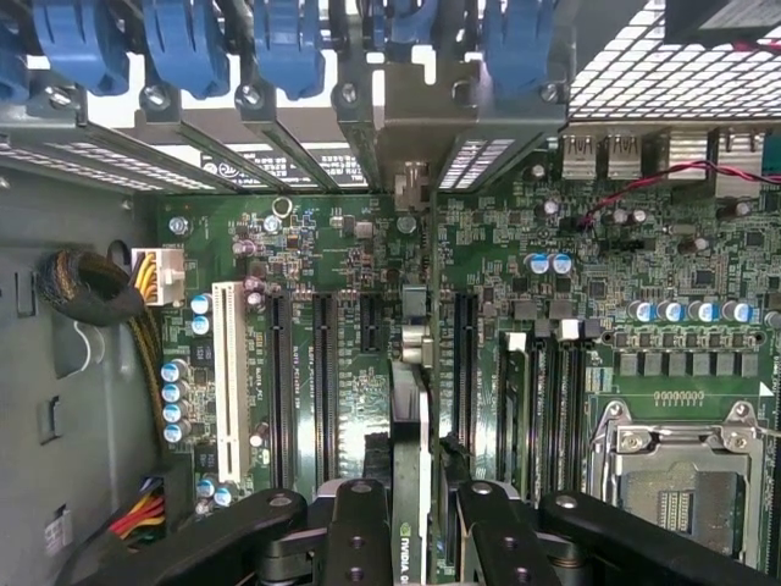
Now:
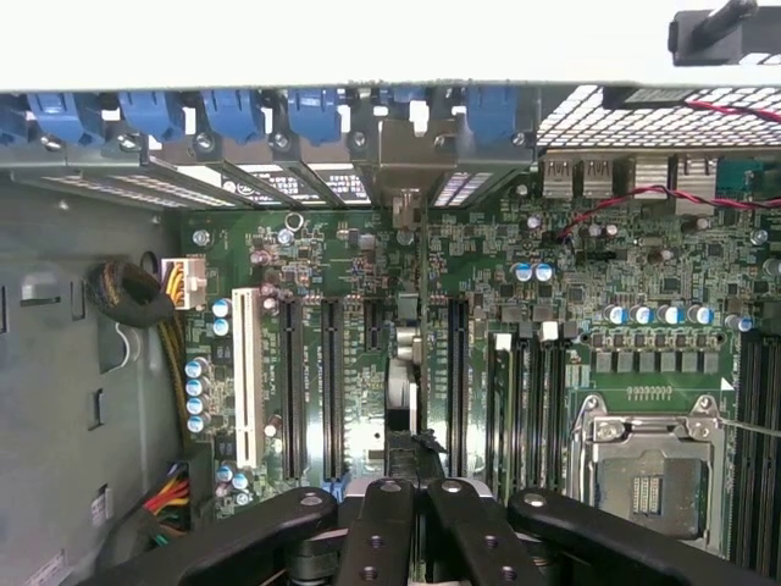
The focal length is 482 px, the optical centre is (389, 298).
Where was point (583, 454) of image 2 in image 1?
[606, 467]
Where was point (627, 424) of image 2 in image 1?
[655, 433]
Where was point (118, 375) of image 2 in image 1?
[80, 380]
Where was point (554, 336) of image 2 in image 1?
[574, 335]
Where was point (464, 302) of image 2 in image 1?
[473, 297]
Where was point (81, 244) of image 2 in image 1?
[29, 230]
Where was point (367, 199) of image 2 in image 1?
[364, 182]
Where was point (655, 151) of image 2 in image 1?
[694, 124]
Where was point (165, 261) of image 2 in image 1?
[135, 251]
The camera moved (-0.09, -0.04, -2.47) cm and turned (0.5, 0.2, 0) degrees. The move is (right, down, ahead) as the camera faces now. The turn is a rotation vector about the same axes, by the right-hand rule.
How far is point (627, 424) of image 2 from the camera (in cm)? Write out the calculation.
Match in image 1: (655, 433)
Lens distortion: small
Without the rotation = (655, 433) rotated by (-0.5, -0.2, 0) degrees = (653, 437)
Disparity in x = 653 − 627 = 26 px
Pixels from centre = 653 − 389 = 264 px
Depth = (focal length × move right − pixels from centre × move ahead) ÷ disparity = (482 × (-0.09) − 264 × (-2.47)) ÷ 26 = (-43.38 − (-652.08)) ÷ 26 = 608.7 ÷ 26 = 23.4 cm
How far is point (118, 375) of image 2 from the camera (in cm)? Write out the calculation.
Match in image 1: (80, 380)
Lens distortion: small
Without the rotation = (80, 380) rotated by (-0.5, -0.2, 0) degrees = (77, 385)
Disparity in x = 77 − 118 = -41 px
Pixels from centre = 77 − 389 = -312 px
Depth = (focal length × move right − pixels from centre × move ahead) ÷ disparity = (482 × (-0.09) − (-312) × (-2.47)) ÷ (-41) = (-43.38 − 770.64) ÷ (-41) = -814.02 ÷ (-41) = 19.9 cm
